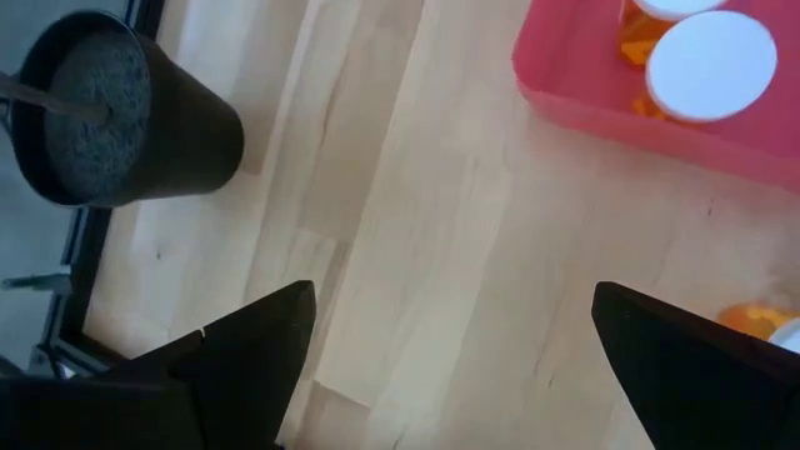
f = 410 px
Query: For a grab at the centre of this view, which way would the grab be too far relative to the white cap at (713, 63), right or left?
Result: left
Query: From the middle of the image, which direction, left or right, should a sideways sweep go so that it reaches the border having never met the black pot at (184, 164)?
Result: right
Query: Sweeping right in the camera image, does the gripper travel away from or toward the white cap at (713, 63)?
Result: toward
